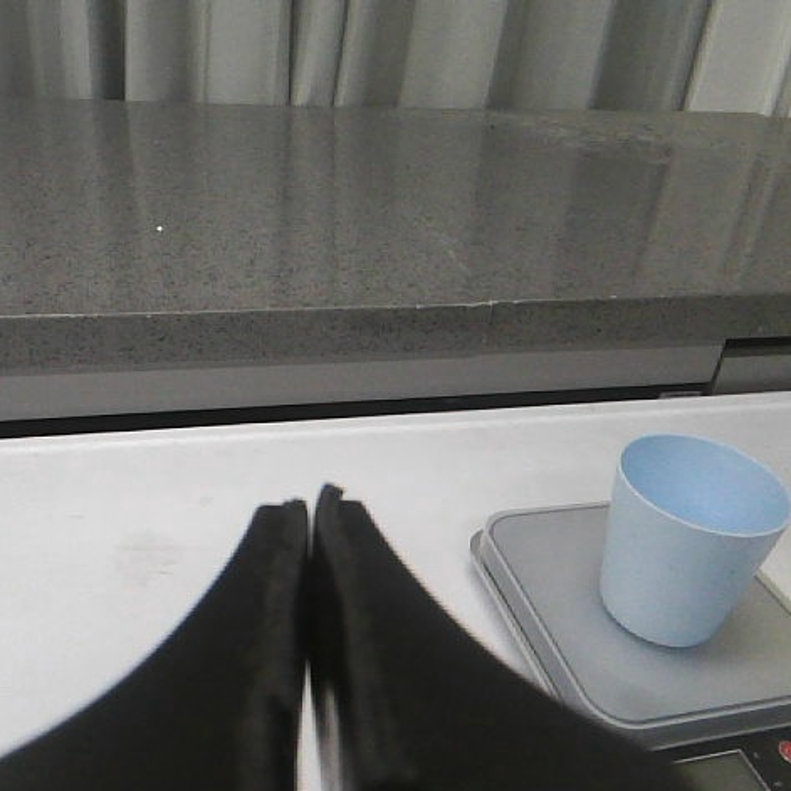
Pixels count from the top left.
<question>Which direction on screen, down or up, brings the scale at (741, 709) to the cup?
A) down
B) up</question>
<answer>B</answer>
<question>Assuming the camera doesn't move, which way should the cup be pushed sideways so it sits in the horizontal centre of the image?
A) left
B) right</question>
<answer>A</answer>
